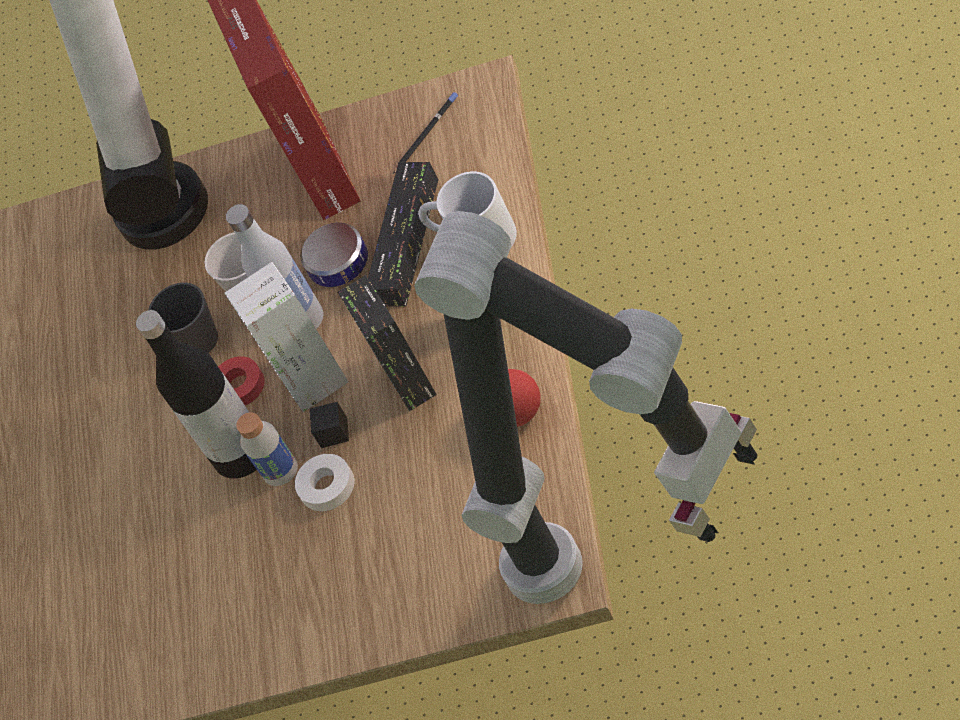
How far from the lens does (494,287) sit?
259.9cm

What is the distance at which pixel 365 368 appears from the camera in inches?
134.80

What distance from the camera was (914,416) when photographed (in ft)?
12.901

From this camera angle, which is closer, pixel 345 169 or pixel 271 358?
pixel 271 358

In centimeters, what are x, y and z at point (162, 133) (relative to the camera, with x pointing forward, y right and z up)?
(360.9, -42.6, 30.4)

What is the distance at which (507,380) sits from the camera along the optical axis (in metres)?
2.797

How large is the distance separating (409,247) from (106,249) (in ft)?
1.531

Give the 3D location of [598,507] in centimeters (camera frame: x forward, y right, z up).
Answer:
(400.9, 17.7, -22.0)

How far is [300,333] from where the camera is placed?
3314 mm

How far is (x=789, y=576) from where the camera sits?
3.847 metres

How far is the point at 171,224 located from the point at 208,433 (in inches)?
16.60

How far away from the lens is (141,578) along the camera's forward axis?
334.5 cm

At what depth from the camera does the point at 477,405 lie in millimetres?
2804

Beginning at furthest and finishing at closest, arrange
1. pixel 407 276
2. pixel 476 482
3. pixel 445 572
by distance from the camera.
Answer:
1. pixel 407 276
2. pixel 445 572
3. pixel 476 482

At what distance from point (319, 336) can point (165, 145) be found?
0.431 metres

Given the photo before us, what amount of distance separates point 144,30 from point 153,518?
5.544 feet
